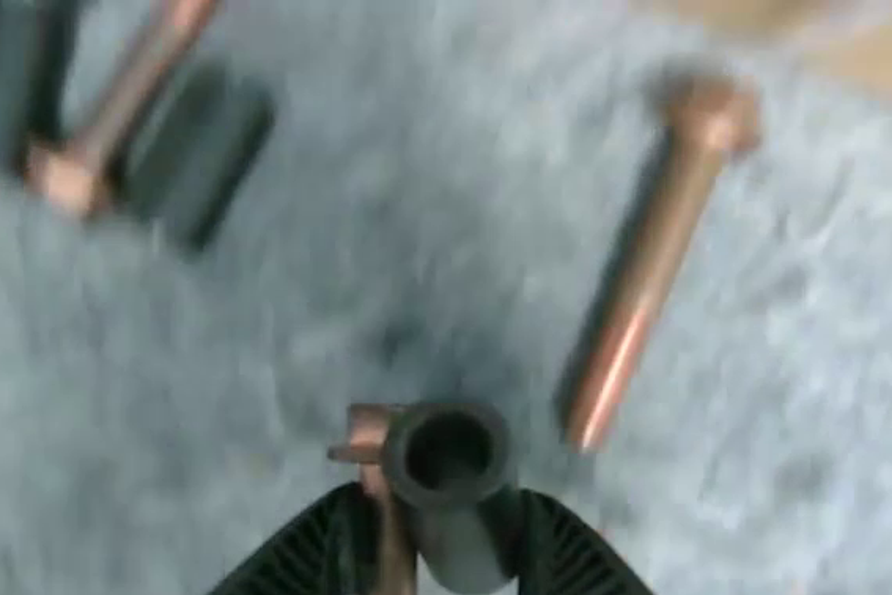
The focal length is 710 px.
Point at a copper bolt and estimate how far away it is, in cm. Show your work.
Location: (711, 114)
Endpoints: (583, 371), (734, 82)
Size in pixels = sqrt((734 - 583)^2 + (371 - 82)^2) = 326 px
Physical size ≈ 6.0 cm
Depth = focal length * physical size / size in pixels = 710 * 6.0 / 326 = 13.1 cm
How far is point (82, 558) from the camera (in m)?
0.141
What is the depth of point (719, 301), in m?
0.141
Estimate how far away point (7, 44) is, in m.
0.135
